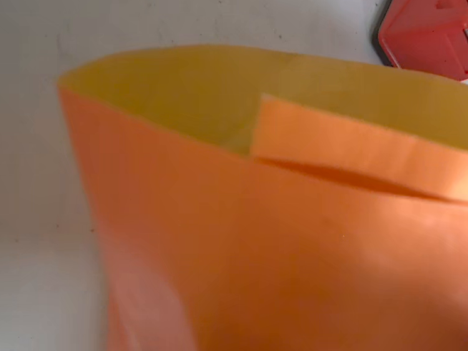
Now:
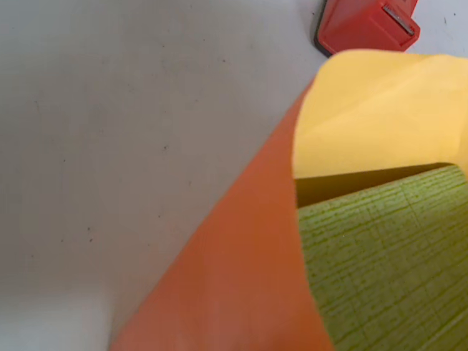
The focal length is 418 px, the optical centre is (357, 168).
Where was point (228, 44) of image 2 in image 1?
[288, 17]
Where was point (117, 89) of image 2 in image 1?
[158, 43]
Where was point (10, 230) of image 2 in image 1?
out of view
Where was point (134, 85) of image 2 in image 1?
[178, 43]
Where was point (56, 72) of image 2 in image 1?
[90, 3]
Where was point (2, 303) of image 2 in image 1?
out of view
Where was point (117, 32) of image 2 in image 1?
out of view
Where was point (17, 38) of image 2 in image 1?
out of view
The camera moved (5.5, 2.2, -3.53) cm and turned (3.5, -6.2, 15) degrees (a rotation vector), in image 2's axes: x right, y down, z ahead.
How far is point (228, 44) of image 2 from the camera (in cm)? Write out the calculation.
Match in image 1: (288, 17)
Lens distortion: small, but non-square pixels can throw off triangulation
Depth by eye ≈ 27.7 cm
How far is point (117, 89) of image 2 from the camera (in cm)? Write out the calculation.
Match in image 1: (158, 43)
Lens distortion: small, but non-square pixels can throw off triangulation
Depth by eye ≈ 22.3 cm
